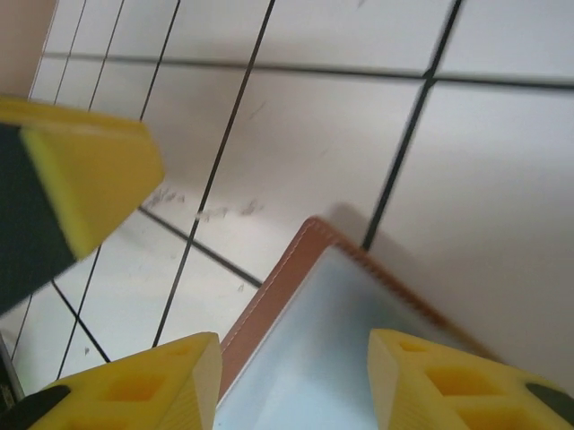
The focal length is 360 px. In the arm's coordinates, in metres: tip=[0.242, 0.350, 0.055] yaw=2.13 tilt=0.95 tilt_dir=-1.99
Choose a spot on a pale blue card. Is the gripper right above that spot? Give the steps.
Pale blue card: pixel (335, 358)
Going straight down, the gripper lands at: (352, 342)
Error right in the image: about -0.007 m
Error up in the image: about -0.005 m
Image right, in the arm's axes = (cos(yaw), sin(yaw)) = (cos(2.13), sin(2.13)) = (-0.531, 0.848)
Image up, in the arm's axes = (-sin(yaw), cos(yaw)) = (-0.848, -0.531)
Move = error right * image right + error up * image up = -0.007 * (-0.531, 0.848) + (-0.005) * (-0.848, -0.531) = (0.008, -0.003) m
Goal = tip + move = (0.242, 0.350) + (0.008, -0.003) = (0.250, 0.347) m
Distance to move = sqrt(0.008^2 + (-0.003)^2) = 0.009 m
Lined up (within 0.02 m)? 0.009 < 0.02, so yes
